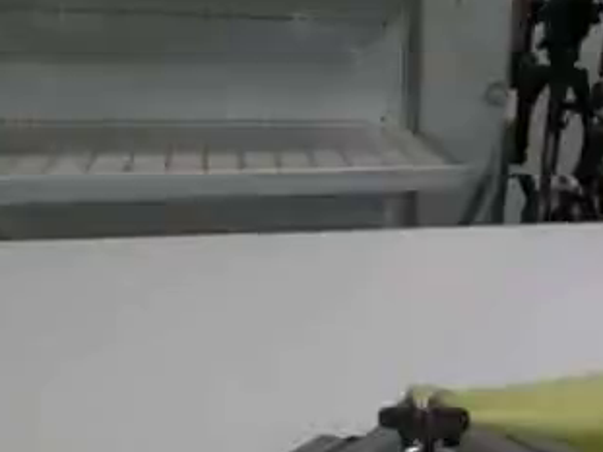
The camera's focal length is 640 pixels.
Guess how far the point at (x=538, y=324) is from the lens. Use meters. 0.408 m
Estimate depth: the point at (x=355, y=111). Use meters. 1.375 m
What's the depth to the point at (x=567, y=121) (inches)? 44.8 in
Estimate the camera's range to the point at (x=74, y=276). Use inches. 19.0 in
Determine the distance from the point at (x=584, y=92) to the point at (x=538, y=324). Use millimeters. 838 mm
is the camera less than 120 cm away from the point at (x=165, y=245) Yes
